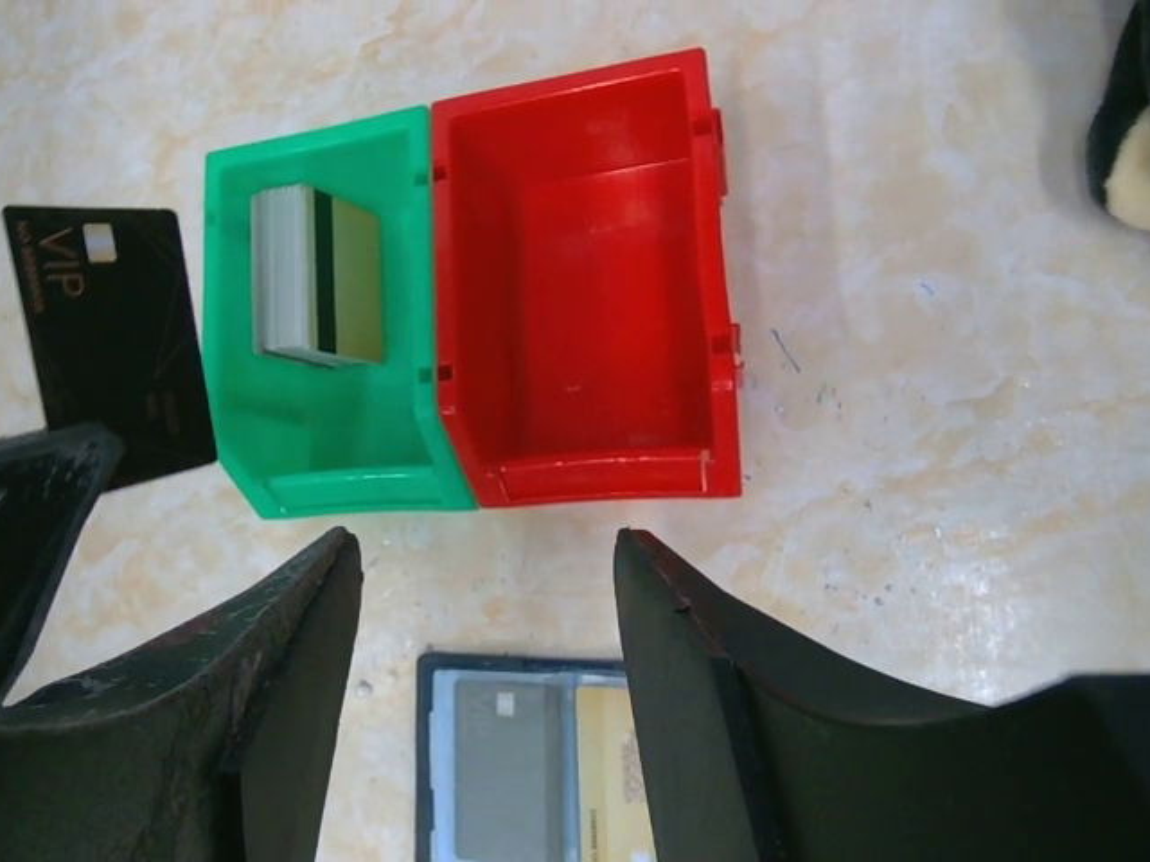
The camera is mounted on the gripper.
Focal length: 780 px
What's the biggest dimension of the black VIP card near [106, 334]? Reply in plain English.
I'd put the black VIP card near [106, 334] at 8.1 centimeters.
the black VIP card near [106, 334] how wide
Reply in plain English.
Roughly 4.6 centimeters.
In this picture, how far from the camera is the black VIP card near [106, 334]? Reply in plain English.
I'd estimate 22.4 centimeters.
